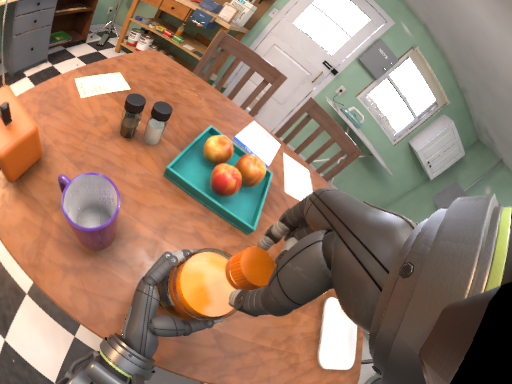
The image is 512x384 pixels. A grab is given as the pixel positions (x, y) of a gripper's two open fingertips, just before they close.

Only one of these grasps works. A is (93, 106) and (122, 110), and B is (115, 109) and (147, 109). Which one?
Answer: B

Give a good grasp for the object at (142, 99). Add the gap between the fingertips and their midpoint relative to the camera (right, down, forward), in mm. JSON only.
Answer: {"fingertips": [[118, 108], [146, 114]], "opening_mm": 62, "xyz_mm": [-244, -159, 322]}

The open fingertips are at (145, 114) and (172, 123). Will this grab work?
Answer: Yes

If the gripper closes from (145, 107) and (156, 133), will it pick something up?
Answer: No

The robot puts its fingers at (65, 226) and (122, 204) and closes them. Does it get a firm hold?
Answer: Yes

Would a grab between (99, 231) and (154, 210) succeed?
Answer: No

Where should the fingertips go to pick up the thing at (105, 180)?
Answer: [[70, 233], [120, 223]]

